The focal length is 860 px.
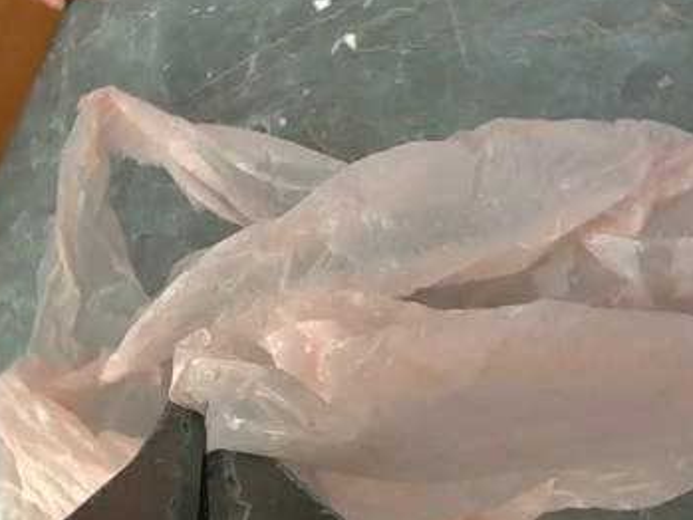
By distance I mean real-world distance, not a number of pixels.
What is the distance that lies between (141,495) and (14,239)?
1.302ft

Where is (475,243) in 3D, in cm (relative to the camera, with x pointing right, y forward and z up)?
(3.0, 21.6, 0.4)

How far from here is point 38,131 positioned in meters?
0.458

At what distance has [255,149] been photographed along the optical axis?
1.086 feet

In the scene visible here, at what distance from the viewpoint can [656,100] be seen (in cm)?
28.2

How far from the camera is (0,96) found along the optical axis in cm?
45.8

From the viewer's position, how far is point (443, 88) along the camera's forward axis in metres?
0.324

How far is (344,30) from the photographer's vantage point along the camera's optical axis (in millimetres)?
353

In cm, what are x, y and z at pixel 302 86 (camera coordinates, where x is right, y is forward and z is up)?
(-1.9, 36.0, 7.1)

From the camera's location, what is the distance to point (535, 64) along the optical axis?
1.003 ft

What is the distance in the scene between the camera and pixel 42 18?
0.456 m

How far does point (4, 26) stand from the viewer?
44.2cm

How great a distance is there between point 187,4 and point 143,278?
0.133 m

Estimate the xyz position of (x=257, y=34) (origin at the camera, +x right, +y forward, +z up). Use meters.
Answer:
(-0.040, 0.380, 0.098)

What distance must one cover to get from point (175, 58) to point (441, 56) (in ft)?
0.466

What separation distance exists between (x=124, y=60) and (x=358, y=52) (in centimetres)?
14.2
